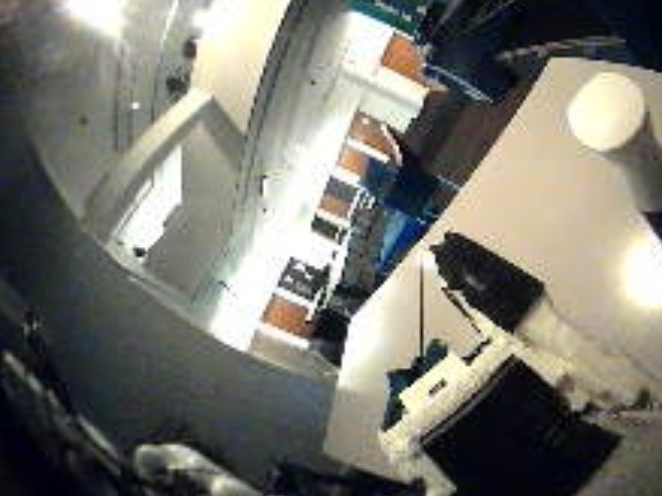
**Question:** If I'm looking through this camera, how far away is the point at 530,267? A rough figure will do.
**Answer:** 32 cm

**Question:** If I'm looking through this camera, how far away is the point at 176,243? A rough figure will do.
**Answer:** 425 cm

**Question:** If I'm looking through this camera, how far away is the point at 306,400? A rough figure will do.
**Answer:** 203 cm

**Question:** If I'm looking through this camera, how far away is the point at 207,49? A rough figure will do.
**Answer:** 270 cm

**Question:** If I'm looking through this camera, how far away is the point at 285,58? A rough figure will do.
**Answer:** 293 cm

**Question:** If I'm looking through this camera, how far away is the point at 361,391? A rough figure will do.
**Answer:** 87 cm

